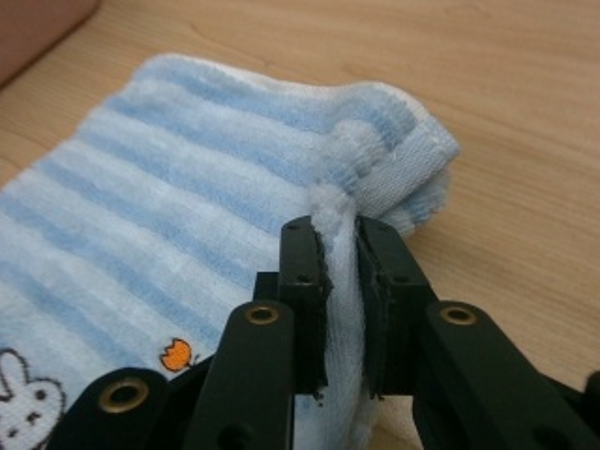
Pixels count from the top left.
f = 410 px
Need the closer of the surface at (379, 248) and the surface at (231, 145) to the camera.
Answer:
The surface at (379, 248)
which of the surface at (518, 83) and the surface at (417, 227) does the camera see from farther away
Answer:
The surface at (518, 83)
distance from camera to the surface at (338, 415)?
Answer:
3.2 inches
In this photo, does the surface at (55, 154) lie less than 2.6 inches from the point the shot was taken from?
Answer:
No
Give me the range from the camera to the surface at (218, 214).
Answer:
4.6 inches
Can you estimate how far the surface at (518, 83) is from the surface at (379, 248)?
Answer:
4.9 inches
